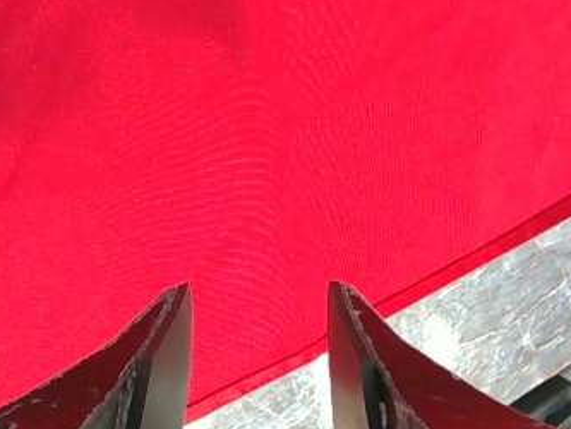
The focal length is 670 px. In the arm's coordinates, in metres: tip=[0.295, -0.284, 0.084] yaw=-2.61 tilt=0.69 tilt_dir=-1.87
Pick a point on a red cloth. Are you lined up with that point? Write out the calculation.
Red cloth: at (55, 59)
Going straight down, the gripper lands at: (135, 191)
Gap right in the image ≈ -0.020 m
Gap up in the image ≈ 0.043 m
Image right, in the arm's axes = (cos(yaw), sin(yaw)) = (cos(-2.61), sin(-2.61)) = (-0.862, -0.507)
Image up, in the arm's axes = (-sin(yaw), cos(yaw)) = (0.507, -0.862)
Move = gap right · image right + gap up · image up = -0.020 · (-0.862, -0.507) + 0.043 · (0.507, -0.862) = (0.039, -0.027) m
Target = tip + move = (0.295, -0.284) + (0.039, -0.027) = (0.334, -0.311) m
Distance to move = √(0.039² + (-0.027)²) = 0.047 m
Lined up (within 0.02 m)? 0.047 ≥ 0.02, so no
